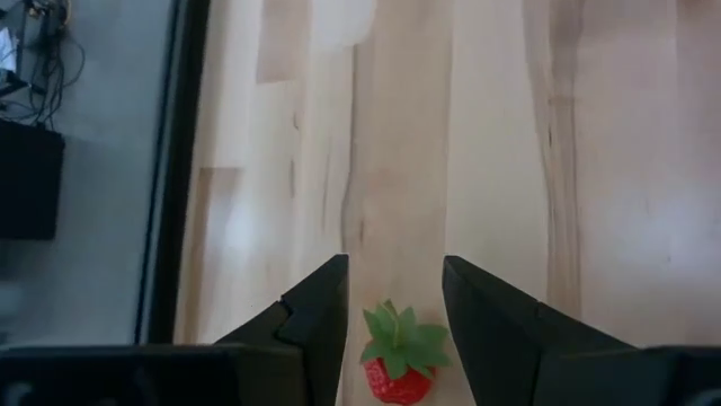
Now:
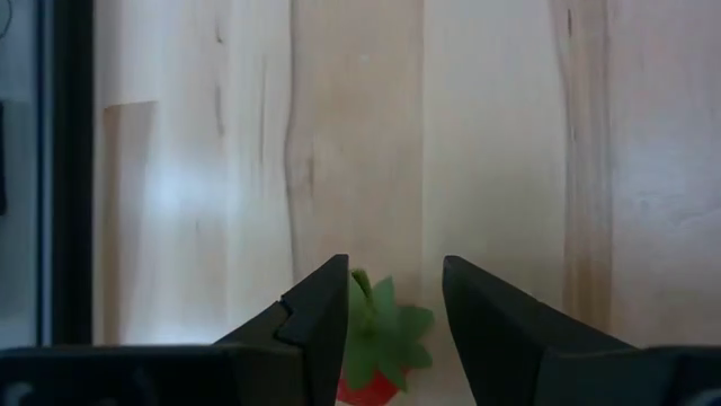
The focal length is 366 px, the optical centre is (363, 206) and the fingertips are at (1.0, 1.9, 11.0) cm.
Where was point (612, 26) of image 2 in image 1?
[578, 142]
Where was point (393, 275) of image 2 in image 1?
[414, 306]
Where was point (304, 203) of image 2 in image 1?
[355, 253]
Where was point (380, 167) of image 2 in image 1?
[414, 226]
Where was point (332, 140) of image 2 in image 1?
[379, 204]
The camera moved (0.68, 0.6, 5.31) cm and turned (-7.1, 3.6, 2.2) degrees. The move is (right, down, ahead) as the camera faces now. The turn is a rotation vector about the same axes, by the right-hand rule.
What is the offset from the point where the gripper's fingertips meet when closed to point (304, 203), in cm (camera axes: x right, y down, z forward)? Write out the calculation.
Same point in image 1: (355, 253)
Lens distortion: small
Corrected for the turn = (355, 253) rotated by (7.1, -3.6, -2.2) degrees = (333, 208)
Disparity in x = 333 − 304 = 29 px
Pixels from centre = 333 − 363 = -30 px
Depth = (focal length × move right − pixels from centre × move ahead) ÷ disparity = (366 × 0.68 − (-30) × 5.31) ÷ 29 = (248.88 − (-159.3)) ÷ 29 = 408.18 ÷ 29 = 14.1 cm
Right of the camera = (x − centre x) × depth ÷ focal length = (304 − 363) × 14.1 ÷ 366 = -2.3 cm
Down from the camera = (y − centre y) × depth ÷ focal length = (203 − 206) × 14.1 ÷ 366 = -0.1 cm
From the fingertips = (right, down, depth) − fingertips = (-2.3, -0.1, 14.1) − (1.0, 1.9, 11.0) = (-3.3, -2.0, 3.1) cm
Between the fingers? no
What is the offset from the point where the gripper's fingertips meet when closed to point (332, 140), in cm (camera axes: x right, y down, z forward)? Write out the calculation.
Same point in image 1: (379, 204)
Lens distortion: small
Corrected for the turn = (379, 204) rotated by (7.1, -3.6, -2.2) degrees = (355, 158)
Disparity in x = 355 − 332 = 23 px
Pixels from centre = 355 − 363 = -8 px
Depth = (focal length × move right − pixels from centre × move ahead) ÷ disparity = (366 × 0.68 − (-8) × 5.31) ÷ 23 = (248.88 − (-42.48)) ÷ 23 = 291.36 ÷ 23 = 12.7 cm
Right of the camera = (x − centre x) × depth ÷ focal length = (332 − 363) × 12.7 ÷ 366 = -1.1 cm
Down from the camera = (y − centre y) × depth ÷ focal length = (140 − 206) × 12.7 ÷ 366 = -2.3 cm
From the fingertips = (right, down, depth) − fingertips = (-1.1, -2.3, 12.7) − (1.0, 1.9, 11.0) = (-2.1, -4.2, 1.7) cm
Between the fingers? no
